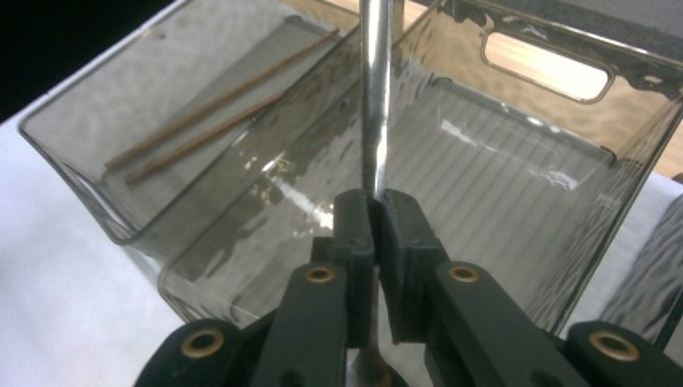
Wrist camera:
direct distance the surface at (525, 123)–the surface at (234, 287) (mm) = 248
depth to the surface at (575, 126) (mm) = 254
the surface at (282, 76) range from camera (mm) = 336
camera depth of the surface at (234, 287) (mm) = 232
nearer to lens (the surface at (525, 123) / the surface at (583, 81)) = surface at (583, 81)
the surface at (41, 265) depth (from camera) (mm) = 274
